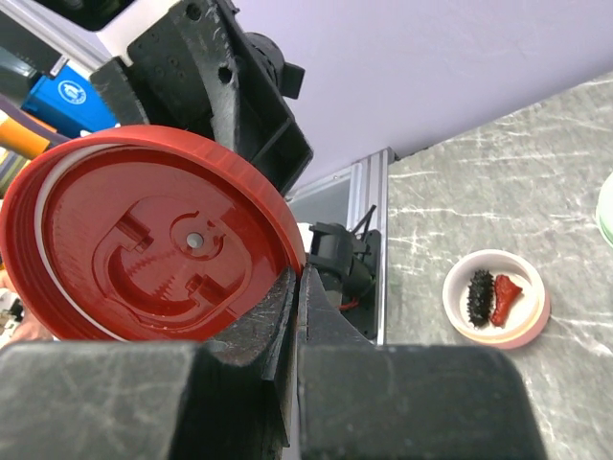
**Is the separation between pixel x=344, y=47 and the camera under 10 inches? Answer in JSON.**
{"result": false}

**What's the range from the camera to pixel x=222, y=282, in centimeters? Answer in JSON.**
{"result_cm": 15.7}

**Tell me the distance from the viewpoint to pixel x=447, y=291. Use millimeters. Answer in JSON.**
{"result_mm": 484}

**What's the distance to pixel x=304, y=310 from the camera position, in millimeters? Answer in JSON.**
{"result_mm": 99}

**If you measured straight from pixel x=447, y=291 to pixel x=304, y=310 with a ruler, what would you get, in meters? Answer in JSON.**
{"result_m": 0.428}

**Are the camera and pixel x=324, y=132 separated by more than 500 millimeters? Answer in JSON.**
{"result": true}

